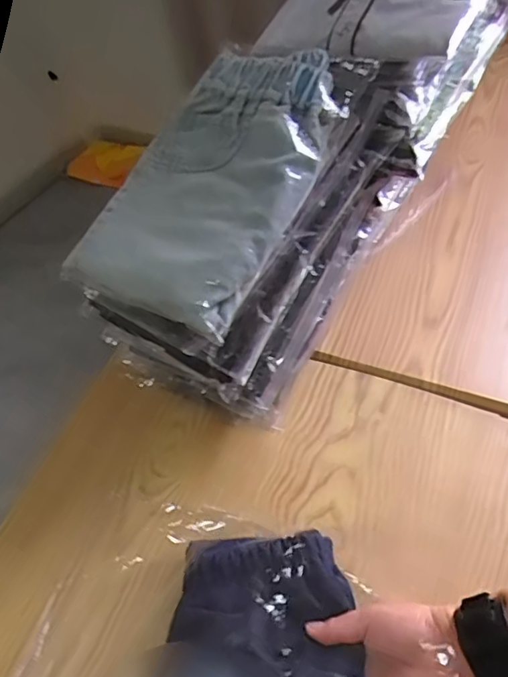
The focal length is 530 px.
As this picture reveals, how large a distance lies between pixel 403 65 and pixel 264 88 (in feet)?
0.396

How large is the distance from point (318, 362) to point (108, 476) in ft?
0.903

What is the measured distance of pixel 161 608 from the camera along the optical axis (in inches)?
19.01

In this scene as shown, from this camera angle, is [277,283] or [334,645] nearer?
[334,645]

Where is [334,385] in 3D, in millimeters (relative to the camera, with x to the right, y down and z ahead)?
(93, 54, 620)

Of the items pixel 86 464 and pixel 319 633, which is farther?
pixel 86 464

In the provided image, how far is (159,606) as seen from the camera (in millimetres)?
483

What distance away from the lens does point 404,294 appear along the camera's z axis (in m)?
0.738

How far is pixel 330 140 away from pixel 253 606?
0.396 metres

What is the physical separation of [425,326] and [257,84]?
354 millimetres

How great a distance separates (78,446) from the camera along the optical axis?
621 millimetres

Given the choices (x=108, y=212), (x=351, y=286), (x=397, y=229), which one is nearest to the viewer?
(x=108, y=212)

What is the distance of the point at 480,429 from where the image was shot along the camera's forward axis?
575mm

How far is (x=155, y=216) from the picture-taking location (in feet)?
1.571

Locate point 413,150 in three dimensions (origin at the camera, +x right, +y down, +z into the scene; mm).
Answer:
(162, -191, 539)

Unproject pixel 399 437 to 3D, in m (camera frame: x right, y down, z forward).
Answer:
(0.157, 0.107, 0.576)

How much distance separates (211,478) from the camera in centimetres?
56.1

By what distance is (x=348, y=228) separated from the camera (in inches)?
23.36

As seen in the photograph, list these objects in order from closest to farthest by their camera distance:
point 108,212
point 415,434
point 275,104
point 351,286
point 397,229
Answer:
point 275,104 < point 108,212 < point 415,434 < point 351,286 < point 397,229

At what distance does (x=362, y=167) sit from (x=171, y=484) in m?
0.375

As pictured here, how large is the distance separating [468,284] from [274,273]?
1.491ft

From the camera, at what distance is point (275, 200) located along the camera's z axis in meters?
0.438

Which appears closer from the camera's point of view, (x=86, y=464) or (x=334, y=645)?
(x=334, y=645)
